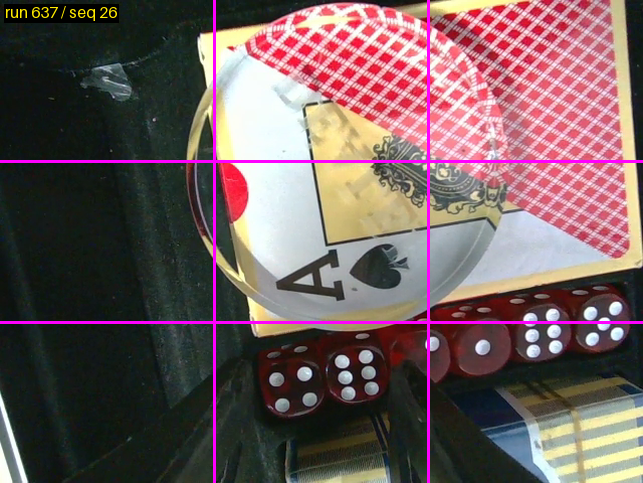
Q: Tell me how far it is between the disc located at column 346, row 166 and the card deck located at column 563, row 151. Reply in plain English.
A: Looks like 48 mm.
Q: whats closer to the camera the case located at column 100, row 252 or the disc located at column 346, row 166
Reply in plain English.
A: The disc is closest.
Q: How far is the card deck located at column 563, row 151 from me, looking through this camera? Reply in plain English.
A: I'd say 85 mm.
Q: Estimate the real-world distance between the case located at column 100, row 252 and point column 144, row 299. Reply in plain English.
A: Straight line: 17 mm.
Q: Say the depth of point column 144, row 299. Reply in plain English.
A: Around 107 mm.
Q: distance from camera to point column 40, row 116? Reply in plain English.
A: It's roughly 89 mm from the lens.
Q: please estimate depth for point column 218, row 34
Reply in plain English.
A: 79 mm, roughly.
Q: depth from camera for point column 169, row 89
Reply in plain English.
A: About 97 mm.
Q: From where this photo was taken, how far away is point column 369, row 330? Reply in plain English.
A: It's about 101 mm away.
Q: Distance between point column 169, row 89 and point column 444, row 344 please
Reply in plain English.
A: About 93 mm apart.
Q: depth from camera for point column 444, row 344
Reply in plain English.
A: Around 98 mm.
